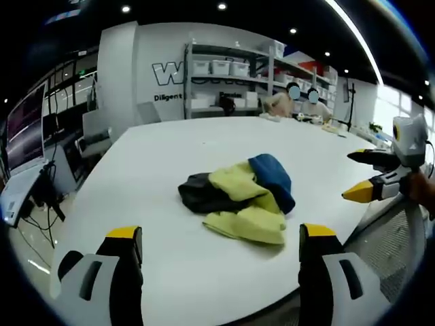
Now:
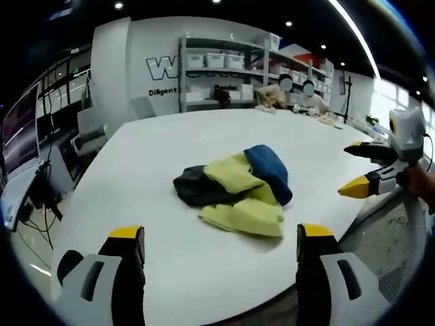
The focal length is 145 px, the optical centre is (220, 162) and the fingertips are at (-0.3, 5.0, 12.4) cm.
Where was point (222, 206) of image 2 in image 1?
[226, 213]
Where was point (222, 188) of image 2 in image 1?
[226, 196]
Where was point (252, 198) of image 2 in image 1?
[255, 206]
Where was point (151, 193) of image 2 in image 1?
[155, 199]
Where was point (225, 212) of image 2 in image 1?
[229, 220]
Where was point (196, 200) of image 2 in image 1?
[201, 207]
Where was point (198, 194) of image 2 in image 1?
[202, 201]
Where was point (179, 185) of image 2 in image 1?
[184, 191]
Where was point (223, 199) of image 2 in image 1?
[227, 206]
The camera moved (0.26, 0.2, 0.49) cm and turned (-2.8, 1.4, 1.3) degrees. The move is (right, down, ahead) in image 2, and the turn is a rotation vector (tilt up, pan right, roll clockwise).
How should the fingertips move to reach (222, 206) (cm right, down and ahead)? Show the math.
Same point in image 1: (226, 213)
Lens distortion: small
Corrected for the turn = (226, 213) rotated by (2.8, -1.4, -1.3) degrees = (223, 205)
Shift in x = 223 - 222 = 1 px, too small to triangulate
Estimated depth ≈ 25.9 cm
Right of the camera ≈ 0.3 cm
Down from the camera ≈ 8.0 cm
Offset = (right, down, depth) - fingertips = (0.3, 8.0, 25.9) - (-0.3, 5.0, 12.4) = (0.6, 3.0, 13.5) cm
Between the fingers? no
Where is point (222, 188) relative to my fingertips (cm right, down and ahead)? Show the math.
Same point in image 1: (226, 196)
Lens distortion: small
Corrected for the turn = (226, 196) rotated by (2.8, -1.4, -1.3) degrees = (223, 188)
Shift in x = 223 - 222 = 1 px, too small to triangulate
Estimated depth ≈ 27.7 cm
Right of the camera = (x - centre x) * depth / focal length = (222 - 220) * 27.7 / 145 = 0.4 cm
Down from the camera = (y - centre y) * depth / focal length = (188 - 162) * 27.7 / 145 = 5.0 cm
Offset = (right, down, depth) - fingertips = (0.4, 5.0, 27.7) - (-0.3, 5.0, 12.4) = (0.7, 0.0, 15.3) cm
Between the fingers? no
